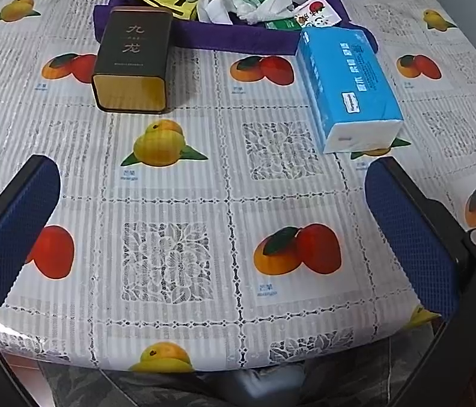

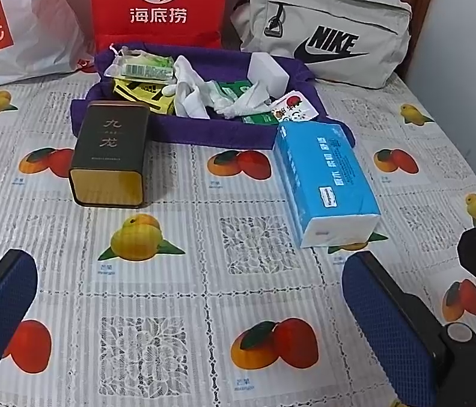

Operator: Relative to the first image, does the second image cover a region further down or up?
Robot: up
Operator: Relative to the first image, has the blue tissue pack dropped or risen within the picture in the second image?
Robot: dropped
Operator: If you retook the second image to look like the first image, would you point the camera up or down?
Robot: down
